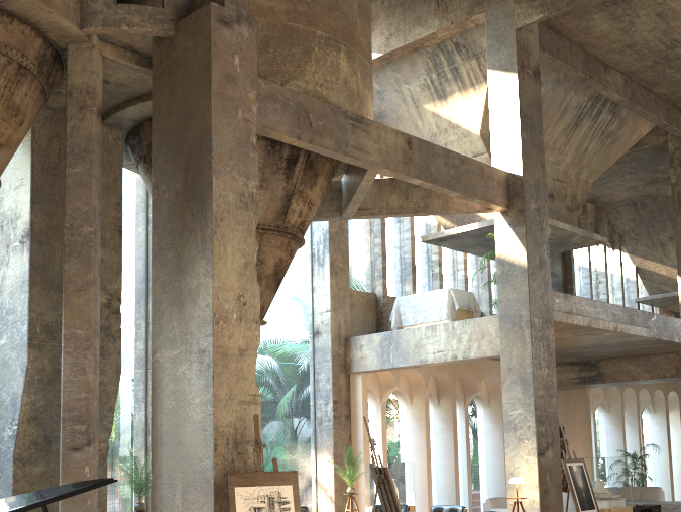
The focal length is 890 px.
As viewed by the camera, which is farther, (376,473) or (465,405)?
(465,405)

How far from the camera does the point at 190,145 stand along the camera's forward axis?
9.67 meters

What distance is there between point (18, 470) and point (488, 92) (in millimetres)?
9745

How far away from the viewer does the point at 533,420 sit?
14.0 metres

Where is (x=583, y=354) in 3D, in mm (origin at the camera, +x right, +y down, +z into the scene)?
(5600, 2273, 20176)

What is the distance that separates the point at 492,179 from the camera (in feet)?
48.2

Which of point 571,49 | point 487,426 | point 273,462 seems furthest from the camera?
point 487,426

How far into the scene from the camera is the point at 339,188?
50.3ft

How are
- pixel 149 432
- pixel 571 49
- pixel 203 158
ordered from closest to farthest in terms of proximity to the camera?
1. pixel 203 158
2. pixel 149 432
3. pixel 571 49

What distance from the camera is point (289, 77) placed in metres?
12.0

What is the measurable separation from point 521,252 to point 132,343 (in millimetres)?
37775

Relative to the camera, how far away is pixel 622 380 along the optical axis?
68.1 ft

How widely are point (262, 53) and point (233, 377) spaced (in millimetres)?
4817

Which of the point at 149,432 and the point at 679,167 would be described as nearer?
the point at 149,432

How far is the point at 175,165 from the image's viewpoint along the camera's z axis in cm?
983

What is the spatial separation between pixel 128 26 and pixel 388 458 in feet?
175

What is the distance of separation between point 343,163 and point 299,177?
1.89 metres

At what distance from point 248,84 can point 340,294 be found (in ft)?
27.8

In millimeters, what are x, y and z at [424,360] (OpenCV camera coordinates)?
(1548, 1920, 16252)

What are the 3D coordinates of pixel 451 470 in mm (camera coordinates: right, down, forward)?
(2444, 4702, 19123)

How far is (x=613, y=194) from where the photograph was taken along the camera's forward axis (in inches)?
991

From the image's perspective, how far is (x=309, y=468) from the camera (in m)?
56.3
